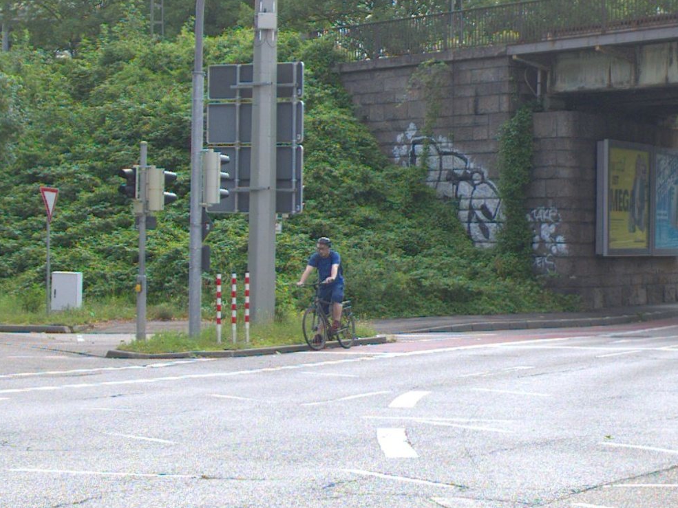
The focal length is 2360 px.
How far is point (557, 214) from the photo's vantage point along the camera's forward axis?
57222mm

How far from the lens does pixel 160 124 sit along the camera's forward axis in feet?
211

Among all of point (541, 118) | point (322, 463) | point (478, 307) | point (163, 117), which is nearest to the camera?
point (322, 463)

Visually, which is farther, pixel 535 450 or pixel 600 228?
pixel 600 228

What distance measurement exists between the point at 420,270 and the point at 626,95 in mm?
6619

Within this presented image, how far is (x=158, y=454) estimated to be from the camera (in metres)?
22.5

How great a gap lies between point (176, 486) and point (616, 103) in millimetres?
38412

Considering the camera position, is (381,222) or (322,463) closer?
(322,463)

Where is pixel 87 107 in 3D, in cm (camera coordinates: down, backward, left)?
(-417, -6744, 720)

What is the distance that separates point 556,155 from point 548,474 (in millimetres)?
37587

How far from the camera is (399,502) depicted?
17.4 m

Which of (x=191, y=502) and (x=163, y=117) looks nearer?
(x=191, y=502)

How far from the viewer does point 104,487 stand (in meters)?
19.1

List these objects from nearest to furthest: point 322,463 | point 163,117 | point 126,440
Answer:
1. point 322,463
2. point 126,440
3. point 163,117

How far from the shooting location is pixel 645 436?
25078mm

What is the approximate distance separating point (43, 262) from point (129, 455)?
37757mm

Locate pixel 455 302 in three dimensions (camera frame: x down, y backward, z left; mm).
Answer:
(1120, -54185, -2674)

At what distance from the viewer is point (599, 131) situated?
62.0 meters

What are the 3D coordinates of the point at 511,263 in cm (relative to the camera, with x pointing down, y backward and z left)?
(23, -5746, -421)

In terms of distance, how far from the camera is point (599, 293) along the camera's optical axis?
57.3 metres

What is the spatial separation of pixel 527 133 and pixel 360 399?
1031 inches

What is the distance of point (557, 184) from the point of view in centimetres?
5714

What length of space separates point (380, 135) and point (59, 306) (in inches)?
466
